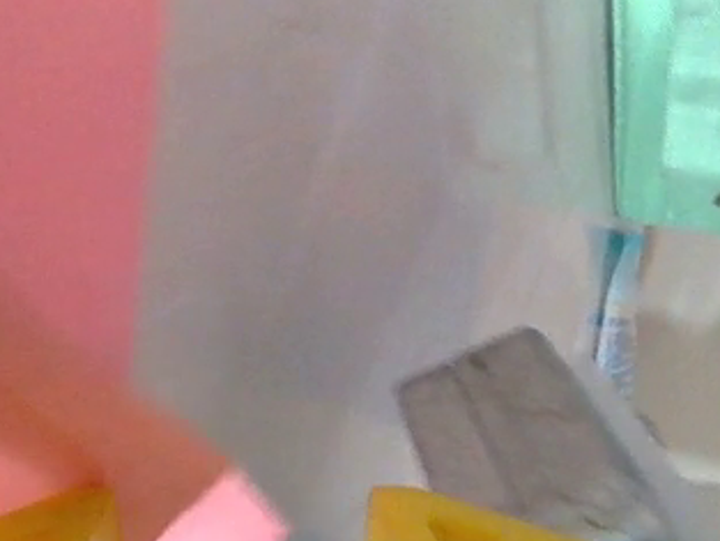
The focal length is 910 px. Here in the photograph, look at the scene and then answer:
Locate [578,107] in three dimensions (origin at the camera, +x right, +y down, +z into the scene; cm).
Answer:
(9.1, -7.0, 39.6)

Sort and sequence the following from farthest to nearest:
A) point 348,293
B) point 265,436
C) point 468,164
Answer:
point 468,164 > point 348,293 > point 265,436

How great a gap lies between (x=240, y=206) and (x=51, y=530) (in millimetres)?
90

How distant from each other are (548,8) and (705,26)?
10.5cm

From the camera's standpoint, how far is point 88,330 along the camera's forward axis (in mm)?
130

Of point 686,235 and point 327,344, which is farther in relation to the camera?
point 686,235

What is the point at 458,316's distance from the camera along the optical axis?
295 millimetres

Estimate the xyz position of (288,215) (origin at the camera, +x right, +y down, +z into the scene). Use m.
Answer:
(-0.014, -0.011, 0.179)

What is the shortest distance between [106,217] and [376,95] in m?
0.094

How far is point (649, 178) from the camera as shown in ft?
1.553

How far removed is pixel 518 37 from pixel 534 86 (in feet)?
0.103

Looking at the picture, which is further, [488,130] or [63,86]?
[488,130]

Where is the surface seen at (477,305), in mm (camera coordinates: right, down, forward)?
(38, 11, 311)

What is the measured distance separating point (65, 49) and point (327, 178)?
0.084 metres

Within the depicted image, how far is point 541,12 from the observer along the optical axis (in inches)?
12.55

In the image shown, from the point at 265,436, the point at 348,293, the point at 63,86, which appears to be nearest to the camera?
the point at 63,86

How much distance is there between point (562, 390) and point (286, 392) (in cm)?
8.1

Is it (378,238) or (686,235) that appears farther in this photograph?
(686,235)

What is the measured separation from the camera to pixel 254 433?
0.183 meters

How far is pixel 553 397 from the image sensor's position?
0.124 meters

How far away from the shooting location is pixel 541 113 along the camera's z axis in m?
0.342

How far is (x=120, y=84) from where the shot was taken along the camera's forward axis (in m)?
0.125

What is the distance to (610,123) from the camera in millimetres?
467
